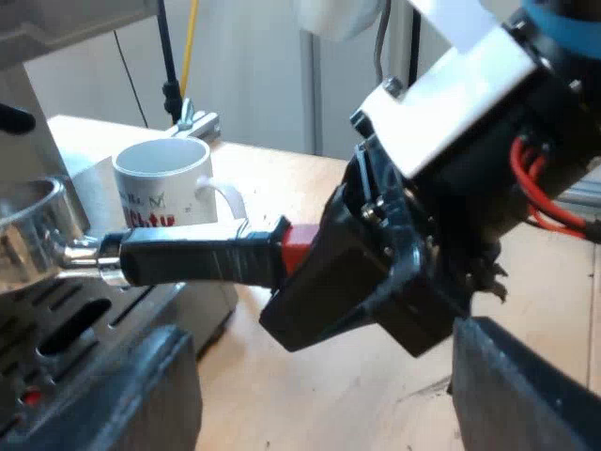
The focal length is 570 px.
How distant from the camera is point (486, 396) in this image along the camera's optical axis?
99 millimetres

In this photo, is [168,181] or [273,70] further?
[273,70]

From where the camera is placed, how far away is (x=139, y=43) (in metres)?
1.449

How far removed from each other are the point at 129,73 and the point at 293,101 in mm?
441

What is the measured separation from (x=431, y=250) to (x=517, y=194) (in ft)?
0.133

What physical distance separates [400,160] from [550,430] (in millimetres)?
116

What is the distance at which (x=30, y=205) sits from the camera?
285 millimetres

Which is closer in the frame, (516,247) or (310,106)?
(516,247)

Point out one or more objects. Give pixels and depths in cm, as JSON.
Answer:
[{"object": "white mug", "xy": [163, 183], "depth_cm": 45.2}, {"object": "metal holder", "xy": [28, 235], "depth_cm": 26.7}, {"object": "wooden table", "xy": [376, 395], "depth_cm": 37.5}]

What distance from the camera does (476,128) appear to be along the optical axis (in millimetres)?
169

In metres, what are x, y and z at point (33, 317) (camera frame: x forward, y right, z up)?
(0.366, -0.175, -0.049)

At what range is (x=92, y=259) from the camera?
0.902 ft

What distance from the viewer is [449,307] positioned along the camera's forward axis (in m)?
0.139

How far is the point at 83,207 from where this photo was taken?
1.557 feet

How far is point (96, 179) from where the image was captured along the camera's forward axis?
1.637ft

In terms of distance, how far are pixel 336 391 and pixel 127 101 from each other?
4.404ft

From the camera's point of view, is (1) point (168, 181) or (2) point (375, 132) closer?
(2) point (375, 132)

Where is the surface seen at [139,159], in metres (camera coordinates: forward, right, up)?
(0.505, -0.149, 0.071)
